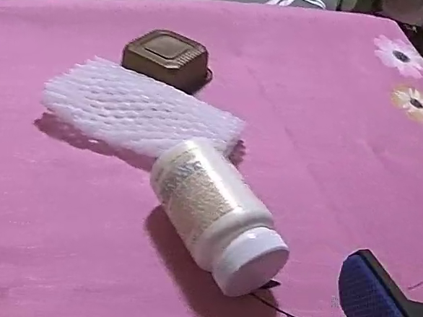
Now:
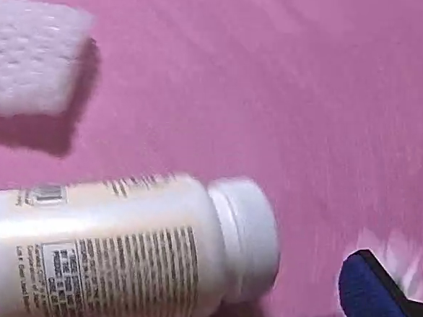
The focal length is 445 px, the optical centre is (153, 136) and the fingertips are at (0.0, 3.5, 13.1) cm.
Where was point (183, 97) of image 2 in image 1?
[291, 186]
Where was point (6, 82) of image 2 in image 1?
[185, 144]
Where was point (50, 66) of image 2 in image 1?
[213, 144]
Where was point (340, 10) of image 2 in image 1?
[417, 160]
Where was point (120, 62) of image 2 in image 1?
[257, 157]
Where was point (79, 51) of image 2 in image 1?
[232, 144]
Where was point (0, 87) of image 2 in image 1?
[180, 146]
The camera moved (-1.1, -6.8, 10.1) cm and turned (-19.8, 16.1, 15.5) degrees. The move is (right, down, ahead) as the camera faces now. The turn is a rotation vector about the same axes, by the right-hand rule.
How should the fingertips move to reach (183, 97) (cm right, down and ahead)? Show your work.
In image 1: (291, 186)
Lens distortion: small
Without the rotation = (291, 186) rotated by (19.8, -16.1, -15.5) degrees = (152, 10)
Shift in y = 10 - 97 = -87 px
Pixels from centre = 10 - 136 = -126 px
Depth = (focal length * move down - pixels from centre * move ahead) / shift = (445 * (-6.8) - (-126) * 10.1) / (-87) = (-3026 - (-1272.6)) / (-87) = -1753.4 / (-87) = 20.2 cm
Right of the camera = (x - centre x) * depth / focal length = (183 - 153) * 20.2 / 445 = 1.4 cm
Down from the camera = (y - centre y) * depth / focal length = (97 - 136) * 20.2 / 445 = -1.8 cm
From the fingertips = (right, down, depth) - fingertips = (1.4, -1.8, 20.2) - (0.0, 3.5, 13.1) = (1.4, -5.3, 7.1) cm
Is that point where the fingertips would close? no
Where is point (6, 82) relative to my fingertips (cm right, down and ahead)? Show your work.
In image 1: (185, 144)
Lens distortion: small
Without the rotation = (185, 144) rotated by (19.8, -16.1, -15.5) degrees = (36, -8)
Shift in y = -8 - 82 = -90 px
Pixels from centre = -8 - 136 = -144 px
Depth = (focal length * move down - pixels from centre * move ahead) / shift = (445 * (-6.8) - (-144) * 10.1) / (-90) = (-3026 - (-1454.4)) / (-90) = -1571.6 / (-90) = 17.5 cm
Right of the camera ~ -6.1 cm
Down from the camera ~ -2.2 cm
From the fingertips = (right, down, depth) - fingertips = (-6.1, -2.2, 17.5) - (0.0, 3.5, 13.1) = (-6.1, -5.7, 4.4) cm
Is that point where the fingertips would close? no
